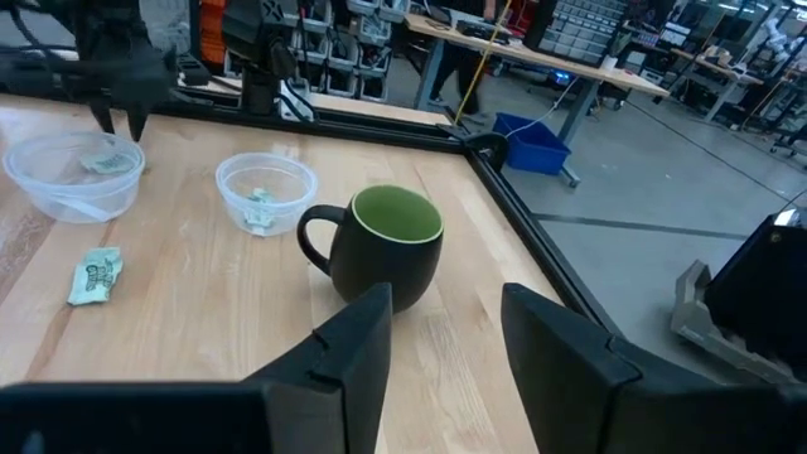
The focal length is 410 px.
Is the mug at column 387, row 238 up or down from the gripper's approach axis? down
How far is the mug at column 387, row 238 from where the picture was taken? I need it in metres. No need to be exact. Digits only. 0.33
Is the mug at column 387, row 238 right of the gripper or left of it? left
